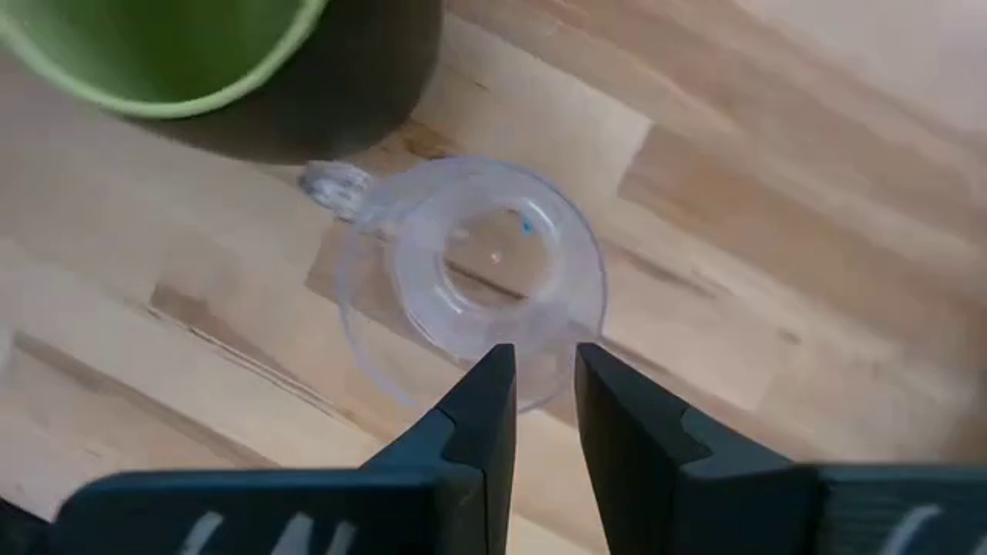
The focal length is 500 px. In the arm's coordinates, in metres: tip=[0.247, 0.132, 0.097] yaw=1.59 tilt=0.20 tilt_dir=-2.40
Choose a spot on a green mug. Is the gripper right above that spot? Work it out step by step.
Green mug: pixel (269, 79)
Where the gripper would land: (562, 269)
Error right in the image ≈ -0.063 m
Error up in the image ≈ 0.060 m
Image right, in the arm's axes = (cos(yaw), sin(yaw)) = (cos(1.59), sin(1.59)) = (-0.019, 1.000)
Image up, in the arm's axes = (-sin(yaw), cos(yaw)) = (-1.000, -0.019)
Move = error right × image right + error up × image up = -0.063 × (-0.019, 1.000) + 0.060 × (-1.000, -0.019) = (-0.059, -0.064) m
Target = tip + move = (0.247, 0.132) + (-0.059, -0.064) = (0.188, 0.068) m
Distance to move = √((-0.059)² + (-0.064)²) = 0.087 m
Lined up (within 0.02 m)? 0.087 ≥ 0.02, so no
